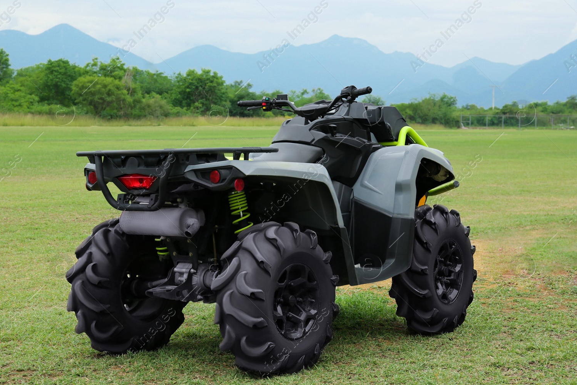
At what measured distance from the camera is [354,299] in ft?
21.7

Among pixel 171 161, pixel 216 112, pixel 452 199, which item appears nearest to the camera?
pixel 171 161

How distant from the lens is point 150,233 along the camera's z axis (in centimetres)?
448

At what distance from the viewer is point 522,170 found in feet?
77.1

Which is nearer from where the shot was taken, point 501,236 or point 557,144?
point 501,236

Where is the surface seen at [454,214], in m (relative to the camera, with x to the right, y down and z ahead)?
(1.44, 0.19, 5.71)

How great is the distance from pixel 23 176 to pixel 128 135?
20623 mm

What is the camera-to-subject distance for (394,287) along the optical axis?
5.45m

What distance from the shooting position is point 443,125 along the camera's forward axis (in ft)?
240

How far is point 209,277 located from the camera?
4514 millimetres

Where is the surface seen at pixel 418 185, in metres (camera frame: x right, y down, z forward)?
(1.21, -0.07, 6.16)

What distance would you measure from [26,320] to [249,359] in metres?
2.70

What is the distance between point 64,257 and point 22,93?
38.4 metres

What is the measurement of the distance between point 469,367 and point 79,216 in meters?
9.73

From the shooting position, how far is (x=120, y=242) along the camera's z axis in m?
4.85

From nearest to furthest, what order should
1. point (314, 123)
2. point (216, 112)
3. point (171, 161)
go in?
point (171, 161)
point (314, 123)
point (216, 112)

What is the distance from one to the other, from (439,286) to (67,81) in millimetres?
42202

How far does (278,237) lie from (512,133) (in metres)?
63.1

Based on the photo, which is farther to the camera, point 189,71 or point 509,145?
point 509,145

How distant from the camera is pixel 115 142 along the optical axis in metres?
33.7

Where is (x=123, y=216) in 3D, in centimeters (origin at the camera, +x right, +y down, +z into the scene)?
(-114, 17, 459)

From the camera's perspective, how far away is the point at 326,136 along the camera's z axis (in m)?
5.11

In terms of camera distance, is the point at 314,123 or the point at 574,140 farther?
the point at 574,140
